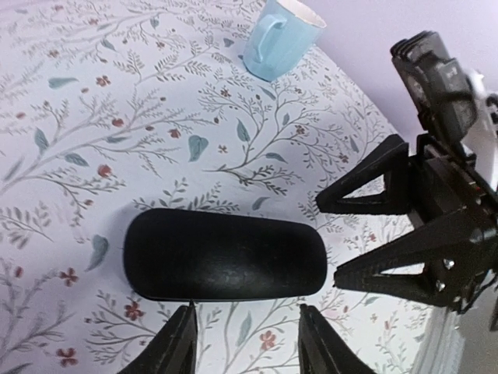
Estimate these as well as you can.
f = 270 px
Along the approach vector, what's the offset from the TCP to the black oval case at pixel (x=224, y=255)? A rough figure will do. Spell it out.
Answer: Seven centimetres.
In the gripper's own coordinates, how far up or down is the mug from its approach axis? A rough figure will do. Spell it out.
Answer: Up: twelve centimetres.
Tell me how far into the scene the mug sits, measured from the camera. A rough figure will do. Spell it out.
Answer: Twenty-eight centimetres.
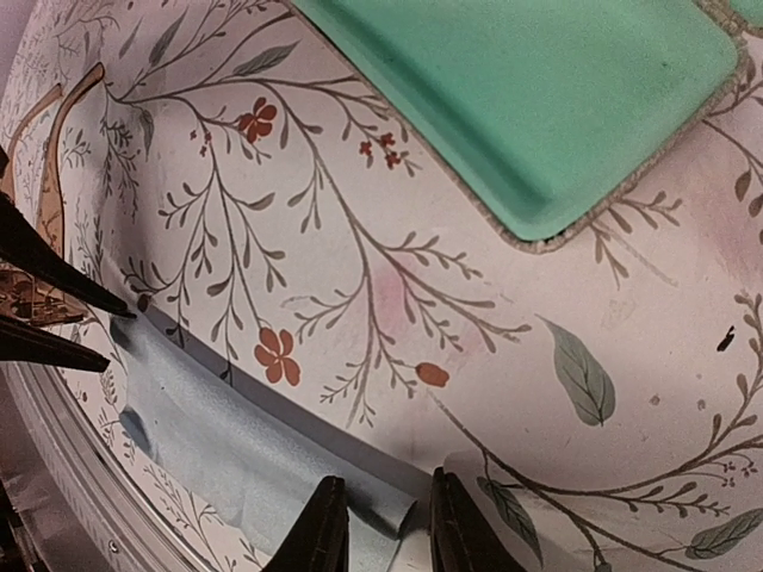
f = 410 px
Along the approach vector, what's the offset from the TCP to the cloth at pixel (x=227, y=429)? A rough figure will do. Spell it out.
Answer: Three centimetres.
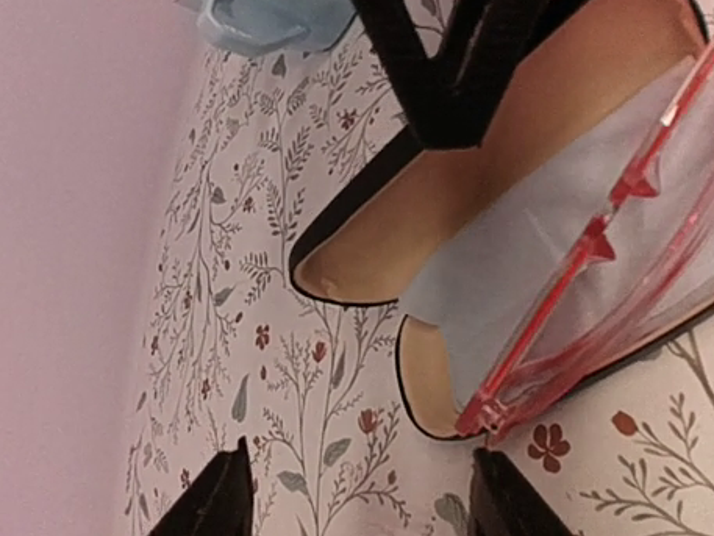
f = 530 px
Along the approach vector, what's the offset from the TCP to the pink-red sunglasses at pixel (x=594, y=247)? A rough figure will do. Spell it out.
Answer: Six centimetres.
